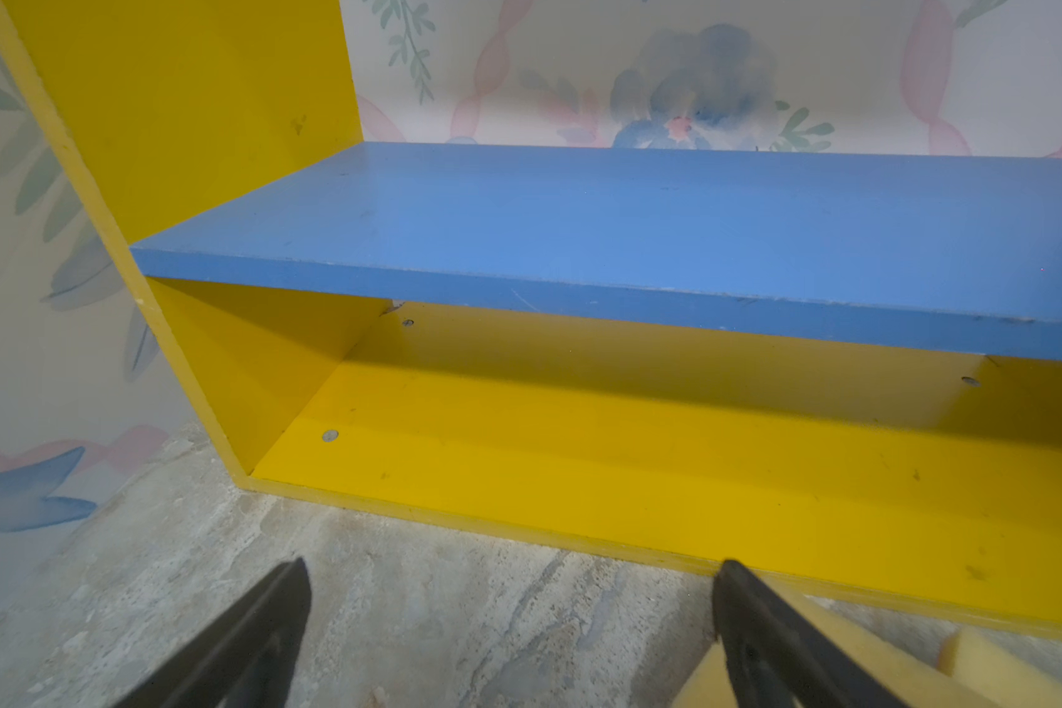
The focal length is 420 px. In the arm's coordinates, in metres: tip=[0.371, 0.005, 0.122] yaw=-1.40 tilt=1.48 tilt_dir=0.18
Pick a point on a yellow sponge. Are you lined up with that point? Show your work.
Yellow sponge: pixel (984, 665)
Where the gripper would land, going straight down: below the image
Gap right in the image ≈ 0.159 m
Gap up in the image ≈ 0.012 m
Image right, in the arm's axes = (cos(yaw), sin(yaw)) = (cos(-1.40), sin(-1.40)) = (0.170, -0.985)
Image up, in the arm's axes = (-sin(yaw), cos(yaw)) = (0.985, 0.170)
Move = gap right × image right + gap up × image up = 0.159 × (0.170, -0.985) + 0.012 × (0.985, 0.170) = (0.039, -0.155) m
Target = tip + move = (0.371, 0.005) + (0.039, -0.155) = (0.410, -0.150) m
Length of the move = √(0.039² + (-0.155)²) = 0.160 m
Lined up (within 0.02 m)? 0.160 ≥ 0.02, so no
